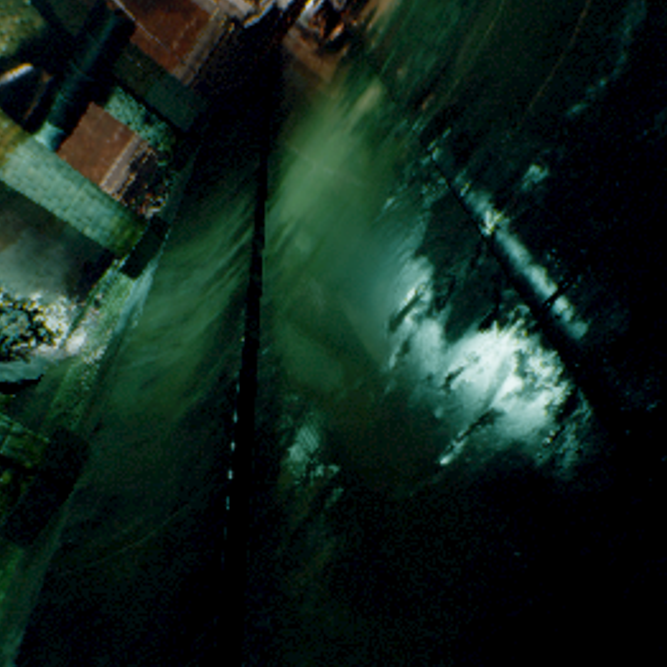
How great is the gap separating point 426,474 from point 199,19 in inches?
1274

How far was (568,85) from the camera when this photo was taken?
3181mm

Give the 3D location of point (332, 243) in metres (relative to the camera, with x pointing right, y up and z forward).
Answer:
(-0.01, 0.55, 5.42)

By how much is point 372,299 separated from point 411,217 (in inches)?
21.4

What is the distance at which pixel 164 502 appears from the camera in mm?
4409

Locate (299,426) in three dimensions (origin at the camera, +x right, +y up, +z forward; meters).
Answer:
(-0.17, -0.47, 3.93)

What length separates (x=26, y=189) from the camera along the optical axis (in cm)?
952

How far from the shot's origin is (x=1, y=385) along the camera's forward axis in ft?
45.5

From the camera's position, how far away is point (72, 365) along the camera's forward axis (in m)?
14.6

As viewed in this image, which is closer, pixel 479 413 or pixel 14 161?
pixel 479 413

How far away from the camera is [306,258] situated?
5.75 m

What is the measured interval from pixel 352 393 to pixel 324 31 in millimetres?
10350

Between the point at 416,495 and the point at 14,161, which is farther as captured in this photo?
the point at 14,161

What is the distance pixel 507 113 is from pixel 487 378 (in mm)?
1433

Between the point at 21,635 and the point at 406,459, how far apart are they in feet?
8.02

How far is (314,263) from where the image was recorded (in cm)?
550

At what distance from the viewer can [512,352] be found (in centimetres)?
270

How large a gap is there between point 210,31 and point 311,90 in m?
24.0

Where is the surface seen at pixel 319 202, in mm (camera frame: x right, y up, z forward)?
(-105, 952, 6439)

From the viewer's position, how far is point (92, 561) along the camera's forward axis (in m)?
4.31
